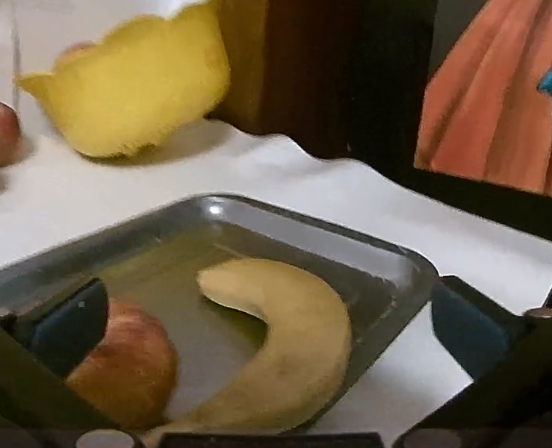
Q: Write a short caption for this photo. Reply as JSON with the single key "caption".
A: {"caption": "Fruit on a metal tray, seen from a gripper"}
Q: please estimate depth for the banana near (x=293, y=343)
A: about 22.8 centimetres
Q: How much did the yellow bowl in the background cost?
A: Can't tell from the photo.
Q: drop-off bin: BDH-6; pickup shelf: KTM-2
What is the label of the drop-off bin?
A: BDH-6
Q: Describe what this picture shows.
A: A gripper's dark fingers reach over a grey metal tray holding a banana and a reddish round fruit, with a yellow bowl-like container behind it on a white surface.
